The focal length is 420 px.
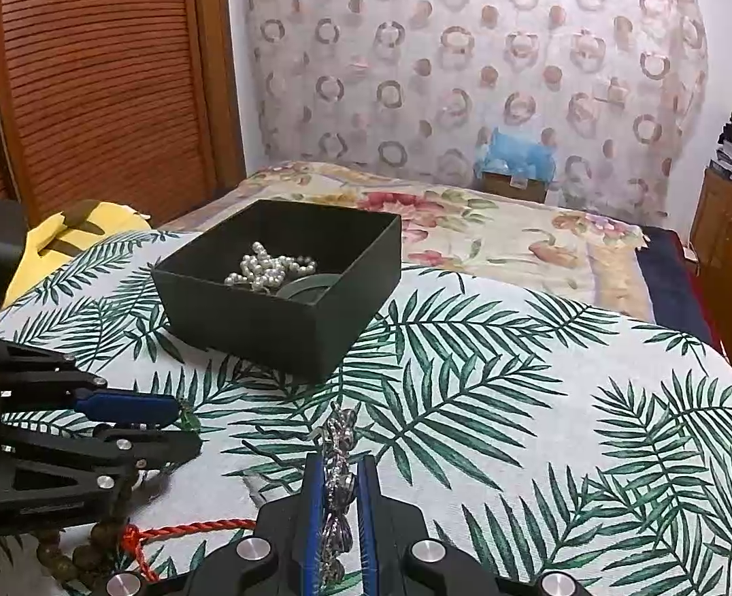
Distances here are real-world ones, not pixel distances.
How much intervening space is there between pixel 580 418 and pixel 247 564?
0.672 feet

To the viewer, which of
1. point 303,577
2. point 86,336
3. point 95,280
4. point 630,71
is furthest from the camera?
point 630,71

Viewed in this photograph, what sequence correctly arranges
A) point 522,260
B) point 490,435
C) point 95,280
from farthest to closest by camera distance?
point 522,260 → point 95,280 → point 490,435

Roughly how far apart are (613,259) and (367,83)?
149.0 cm

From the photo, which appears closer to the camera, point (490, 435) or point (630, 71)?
point (490, 435)

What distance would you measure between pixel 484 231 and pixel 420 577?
112.5 cm

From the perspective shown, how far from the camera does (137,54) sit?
918mm

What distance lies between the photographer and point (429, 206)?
1.240 meters

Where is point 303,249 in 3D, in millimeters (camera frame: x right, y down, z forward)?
(-51, -40, 344)

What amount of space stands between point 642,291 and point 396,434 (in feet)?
3.134

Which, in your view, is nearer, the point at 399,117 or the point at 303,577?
the point at 303,577

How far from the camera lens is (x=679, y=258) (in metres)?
1.006

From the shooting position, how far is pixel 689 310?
0.802m

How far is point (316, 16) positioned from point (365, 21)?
25.7 cm

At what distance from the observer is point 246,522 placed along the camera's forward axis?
0.526 feet

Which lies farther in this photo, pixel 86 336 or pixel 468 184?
pixel 468 184

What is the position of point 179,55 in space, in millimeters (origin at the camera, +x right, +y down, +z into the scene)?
(-561, -795, 1075)

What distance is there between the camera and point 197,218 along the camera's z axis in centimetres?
107.8

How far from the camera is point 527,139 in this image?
183.1 cm

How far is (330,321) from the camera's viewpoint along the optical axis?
0.739 ft

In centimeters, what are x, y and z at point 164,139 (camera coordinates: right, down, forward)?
(-59.6, -50.4, 111.4)

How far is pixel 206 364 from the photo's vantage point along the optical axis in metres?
0.254

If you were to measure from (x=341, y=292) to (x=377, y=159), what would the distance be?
2042 mm
